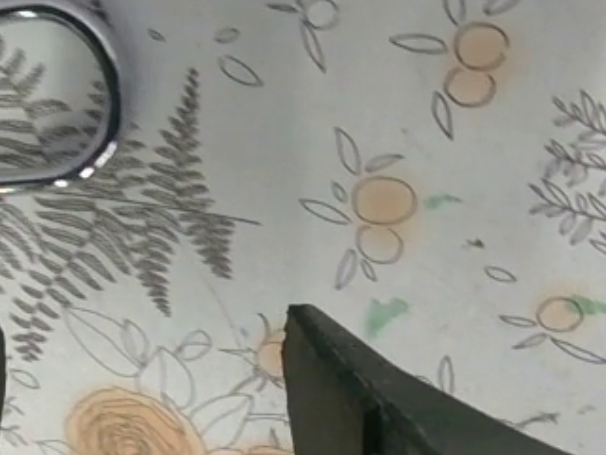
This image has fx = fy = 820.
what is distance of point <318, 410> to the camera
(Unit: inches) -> Depth: 4.9 in.
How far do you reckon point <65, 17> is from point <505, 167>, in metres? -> ~0.099 m
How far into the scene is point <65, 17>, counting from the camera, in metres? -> The camera is 0.178 m from point <65, 17>.
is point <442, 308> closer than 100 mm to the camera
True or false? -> false
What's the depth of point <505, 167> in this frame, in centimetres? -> I'd say 17.4 cm.
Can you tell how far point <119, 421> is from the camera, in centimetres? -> I'd estimate 21.5 cm.
